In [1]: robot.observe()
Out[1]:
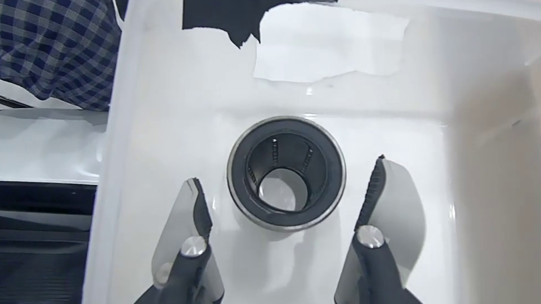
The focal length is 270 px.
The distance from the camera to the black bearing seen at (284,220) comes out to 0.111 m.
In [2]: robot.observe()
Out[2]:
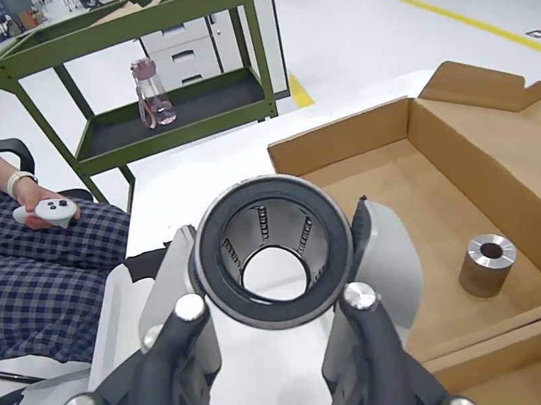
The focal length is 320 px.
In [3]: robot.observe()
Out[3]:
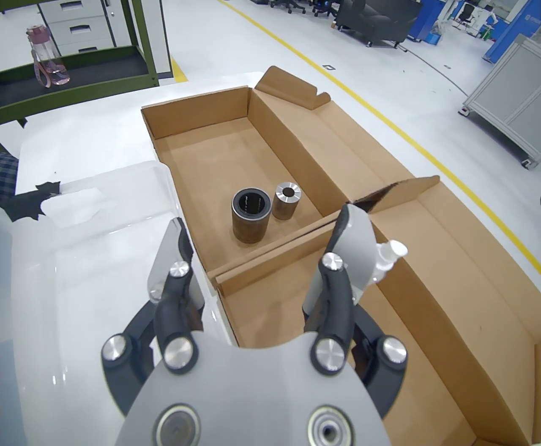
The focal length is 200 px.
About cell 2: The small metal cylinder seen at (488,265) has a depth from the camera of 0.266 m.
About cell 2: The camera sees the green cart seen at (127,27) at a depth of 0.771 m.
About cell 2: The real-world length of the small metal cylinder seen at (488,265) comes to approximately 0.061 m.
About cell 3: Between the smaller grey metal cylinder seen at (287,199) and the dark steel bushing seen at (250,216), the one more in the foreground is the dark steel bushing.
